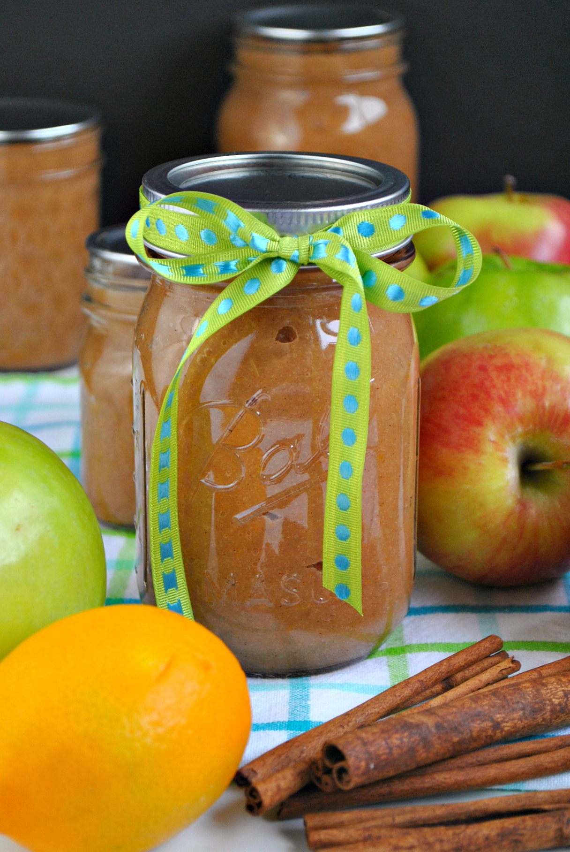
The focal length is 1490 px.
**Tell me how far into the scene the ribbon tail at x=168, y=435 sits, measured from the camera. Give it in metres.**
about 0.398 m

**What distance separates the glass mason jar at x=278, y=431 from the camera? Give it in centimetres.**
about 39.6 cm

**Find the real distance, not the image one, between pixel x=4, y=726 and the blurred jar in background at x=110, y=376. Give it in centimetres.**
about 16.2 cm

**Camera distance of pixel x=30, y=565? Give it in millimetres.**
about 394 mm

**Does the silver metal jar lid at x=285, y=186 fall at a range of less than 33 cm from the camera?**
no

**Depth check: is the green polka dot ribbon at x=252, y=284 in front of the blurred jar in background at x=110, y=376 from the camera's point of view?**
yes

